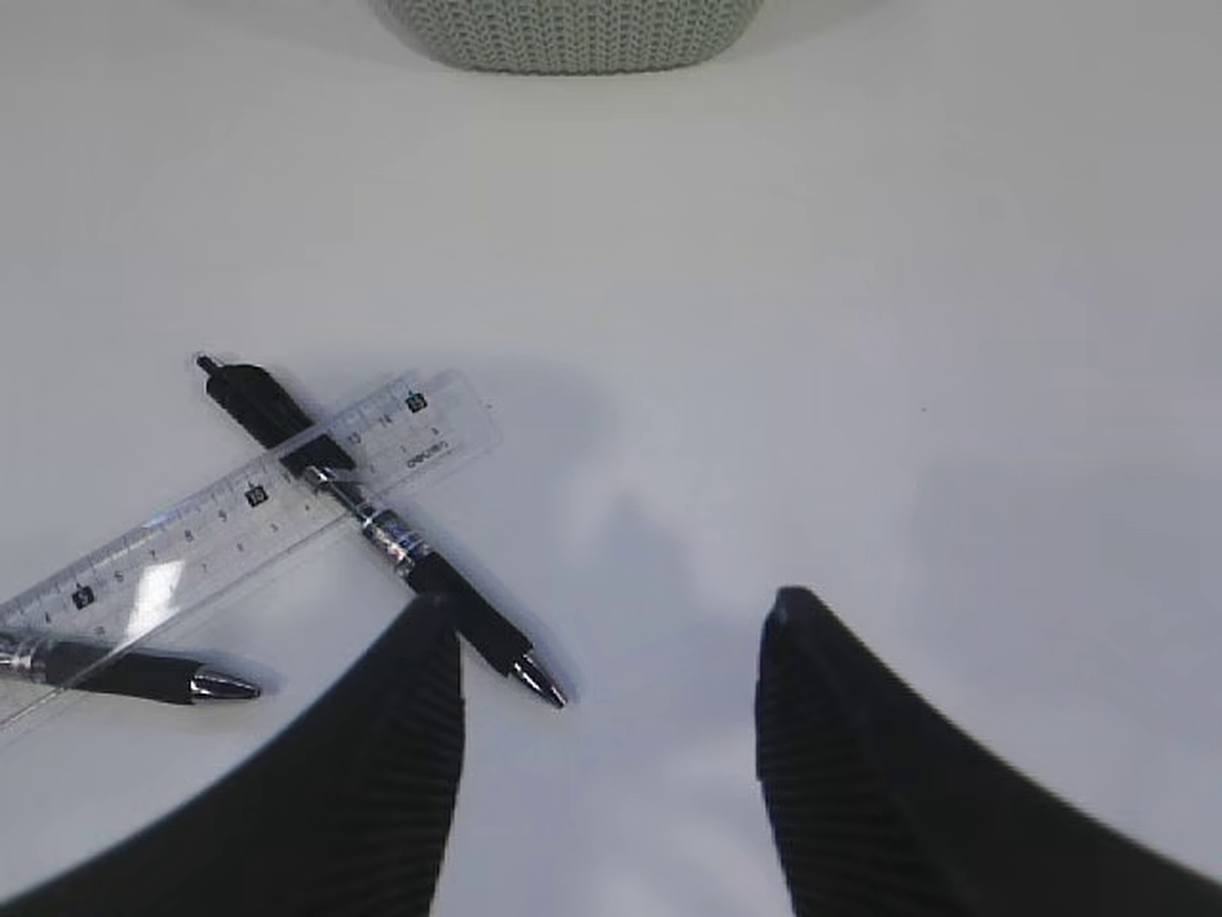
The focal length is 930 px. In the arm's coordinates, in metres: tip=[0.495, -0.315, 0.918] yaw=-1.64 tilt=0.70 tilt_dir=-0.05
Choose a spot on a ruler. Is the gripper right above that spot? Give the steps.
Ruler: pixel (413, 430)
Going straight down, the gripper lands at: (607, 656)
Offset right in the picture ≈ -0.055 m
Offset up in the picture ≈ 0.063 m
Picture right, in the arm's axes = (cos(yaw), sin(yaw)) = (cos(-1.64), sin(-1.64)) = (-0.069, -0.998)
Picture up, in the arm's axes = (-sin(yaw), cos(yaw)) = (0.998, -0.069)
Move = offset right × picture right + offset up × picture up = -0.055 × (-0.069, -0.998) + 0.063 × (0.998, -0.069) = (0.067, 0.051) m
Goal = tip + move = (0.495, -0.315) + (0.067, 0.051) = (0.562, -0.264) m
Distance to move = √(0.067² + 0.051²) = 0.084 m
Lined up (within 0.02 m)? 0.084 ≥ 0.02, so no
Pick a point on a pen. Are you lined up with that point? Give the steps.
Pen: pixel (31, 658)
Going straight down, the gripper lands at: (607, 656)
Offset right in the picture ≈ -0.149 m
Offset up in the picture ≈ 0.003 m
Picture right, in the arm's axes = (cos(yaw), sin(yaw)) = (cos(-1.64), sin(-1.64)) = (-0.069, -0.998)
Picture up, in the arm's axes = (-sin(yaw), cos(yaw)) = (0.998, -0.069)
Move = offset right × picture right + offset up × picture up = -0.149 × (-0.069, -0.998) + 0.003 × (0.998, -0.069) = (0.013, 0.148) m
Goal = tip + move = (0.495, -0.315) + (0.013, 0.148) = (0.508, -0.167) m
Distance to move = √(0.013² + 0.148²) = 0.149 m
Lined up (within 0.02 m)? 0.149 ≥ 0.02, so no
